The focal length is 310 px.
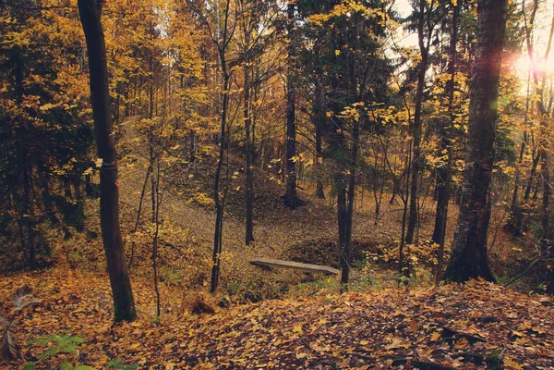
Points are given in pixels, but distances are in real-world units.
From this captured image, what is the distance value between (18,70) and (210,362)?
9197 millimetres

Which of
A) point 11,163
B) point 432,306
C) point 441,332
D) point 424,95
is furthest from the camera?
point 424,95

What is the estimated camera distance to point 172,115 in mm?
9469

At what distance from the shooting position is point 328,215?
1805 cm

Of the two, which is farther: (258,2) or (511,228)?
(511,228)

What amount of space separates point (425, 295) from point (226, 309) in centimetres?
405

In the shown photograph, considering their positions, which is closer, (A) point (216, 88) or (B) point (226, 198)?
(A) point (216, 88)

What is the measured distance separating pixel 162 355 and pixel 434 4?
9.04 meters

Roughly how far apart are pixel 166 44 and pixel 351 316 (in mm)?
9779

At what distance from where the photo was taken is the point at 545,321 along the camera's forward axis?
3.47 m

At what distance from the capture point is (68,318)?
686 cm

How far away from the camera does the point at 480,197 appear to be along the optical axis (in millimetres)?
4652

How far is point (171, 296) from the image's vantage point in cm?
945

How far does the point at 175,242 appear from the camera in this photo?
42.5 ft

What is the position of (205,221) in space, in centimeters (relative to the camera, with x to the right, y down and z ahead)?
(-373, 190, 1617)

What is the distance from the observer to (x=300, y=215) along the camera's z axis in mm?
17766

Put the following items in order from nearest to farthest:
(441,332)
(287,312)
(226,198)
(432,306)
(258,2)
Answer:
1. (441,332)
2. (432,306)
3. (287,312)
4. (258,2)
5. (226,198)

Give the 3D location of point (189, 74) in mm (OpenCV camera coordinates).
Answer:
(-3037, -3841, 10789)

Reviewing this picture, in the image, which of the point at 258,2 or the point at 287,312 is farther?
the point at 258,2

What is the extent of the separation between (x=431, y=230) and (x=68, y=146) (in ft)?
59.5

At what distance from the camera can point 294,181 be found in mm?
18141

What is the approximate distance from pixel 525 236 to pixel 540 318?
1729 centimetres

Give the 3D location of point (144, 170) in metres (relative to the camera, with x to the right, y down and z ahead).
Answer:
(-8.34, -0.90, 19.52)
